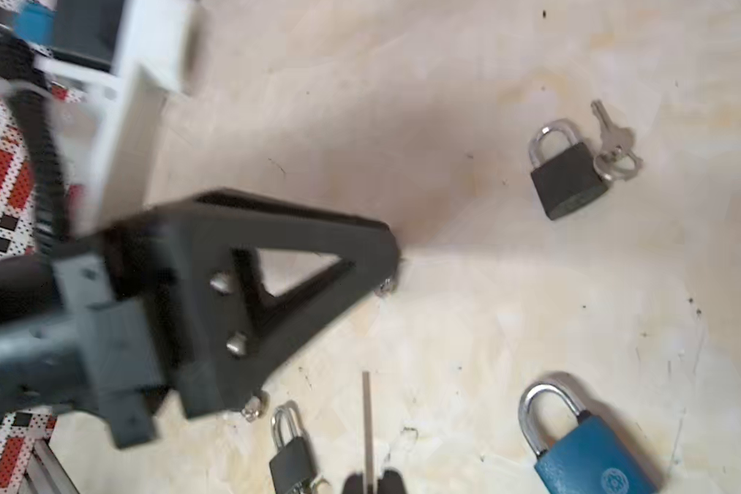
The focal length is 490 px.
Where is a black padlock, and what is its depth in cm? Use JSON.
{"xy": [568, 181], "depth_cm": 25.5}
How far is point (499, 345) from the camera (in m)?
0.265
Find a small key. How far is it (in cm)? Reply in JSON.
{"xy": [617, 138], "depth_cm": 25.2}
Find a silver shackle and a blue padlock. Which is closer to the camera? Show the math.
Silver shackle: at (543, 386), depth ≈ 24.1 cm
Blue padlock: at (597, 483), depth ≈ 20.1 cm
Depths: 20.1 < 24.1
Closer: blue padlock
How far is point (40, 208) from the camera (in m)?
0.155
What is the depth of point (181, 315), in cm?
16.1
